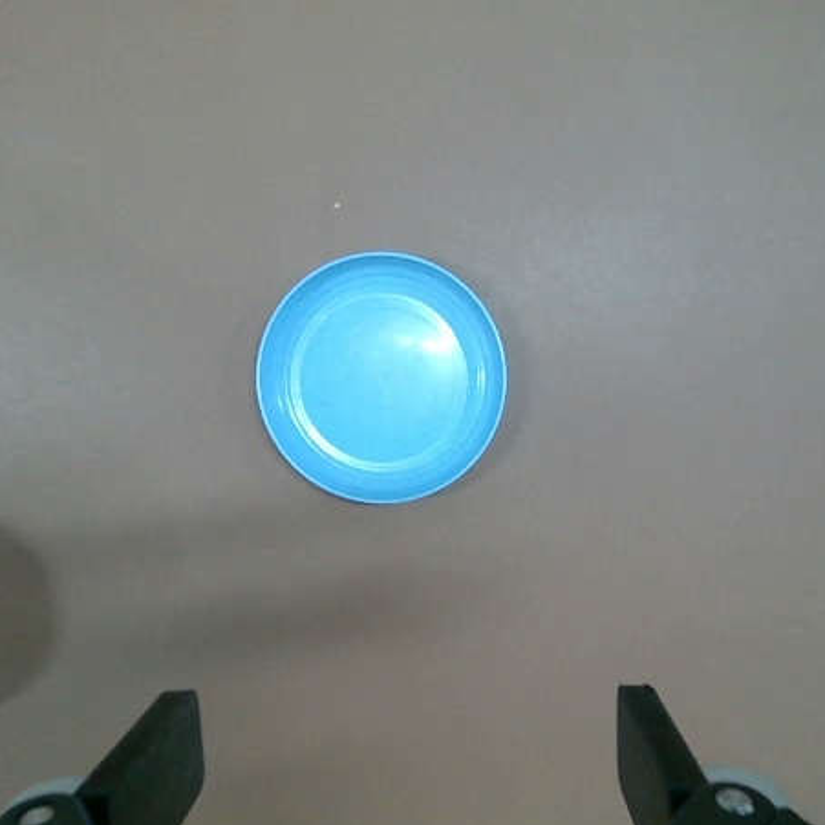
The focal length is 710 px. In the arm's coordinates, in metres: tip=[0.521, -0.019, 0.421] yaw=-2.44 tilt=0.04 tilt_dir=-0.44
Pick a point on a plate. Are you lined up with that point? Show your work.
Plate: pixel (381, 357)
Spot straight below the gripper: (446, 476)
Gap right in the picture ≈ -0.051 m
Gap up in the picture ≈ 0.096 m
Picture right, in the arm's axes = (cos(yaw), sin(yaw)) = (cos(-2.44), sin(-2.44)) = (-0.764, -0.645)
Picture up, in the arm's axes = (-sin(yaw), cos(yaw)) = (0.645, -0.764)
Move = gap right × picture right + gap up × picture up = -0.051 × (-0.764, -0.645) + 0.096 × (0.645, -0.764) = (0.101, -0.040) m
Target = tip + move = (0.521, -0.019) + (0.101, -0.040) = (0.622, -0.059) m
Distance to move = √(0.101² + (-0.040)²) = 0.109 m
Lined up (within 0.02 m)? 0.109 ≥ 0.02, so no
